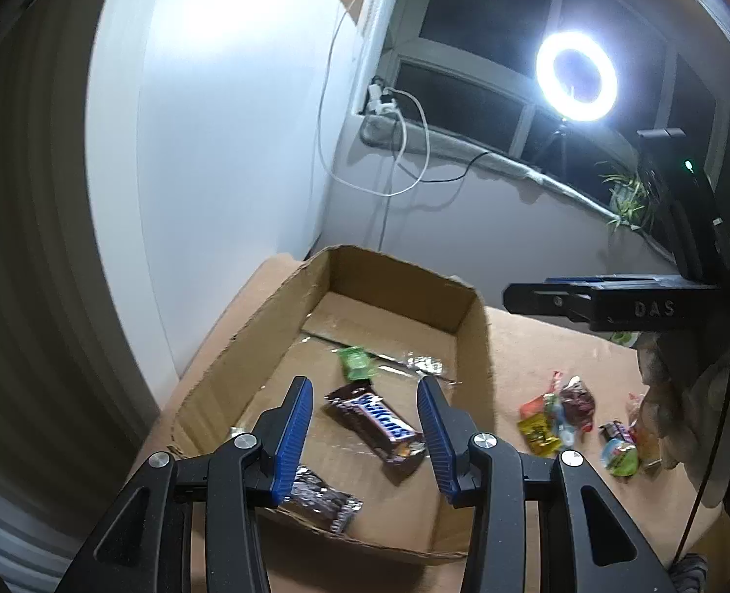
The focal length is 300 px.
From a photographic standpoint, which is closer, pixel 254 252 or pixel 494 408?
pixel 494 408

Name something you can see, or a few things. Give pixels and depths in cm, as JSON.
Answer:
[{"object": "cardboard box", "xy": [471, 295], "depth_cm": 30.0}, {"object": "dark crinkled wrapper", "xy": [322, 502], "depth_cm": 14.7}, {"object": "green packet", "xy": [355, 364], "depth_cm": 25.2}, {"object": "tan cloth-covered table", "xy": [532, 344], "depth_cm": 35.3}]

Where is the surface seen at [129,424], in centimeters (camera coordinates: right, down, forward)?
(-20.6, 10.9, 18.5)

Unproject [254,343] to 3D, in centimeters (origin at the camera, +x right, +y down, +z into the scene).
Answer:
(-7.8, 3.3, 20.2)

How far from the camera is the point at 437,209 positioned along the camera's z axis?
0.726 metres

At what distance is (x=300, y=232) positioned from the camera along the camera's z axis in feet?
1.824

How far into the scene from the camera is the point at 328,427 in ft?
0.666

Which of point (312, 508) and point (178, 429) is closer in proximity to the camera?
point (178, 429)

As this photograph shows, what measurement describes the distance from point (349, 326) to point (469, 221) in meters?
0.563

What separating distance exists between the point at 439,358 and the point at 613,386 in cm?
30.3

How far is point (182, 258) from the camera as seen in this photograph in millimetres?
195

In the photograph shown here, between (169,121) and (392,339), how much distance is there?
267 mm

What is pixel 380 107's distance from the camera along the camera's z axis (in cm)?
70.6

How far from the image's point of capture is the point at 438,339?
31.4 cm

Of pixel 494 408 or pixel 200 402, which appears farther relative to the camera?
pixel 494 408

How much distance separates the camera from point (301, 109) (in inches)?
13.43

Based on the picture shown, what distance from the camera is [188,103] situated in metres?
0.138

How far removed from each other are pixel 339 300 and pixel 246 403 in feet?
0.534
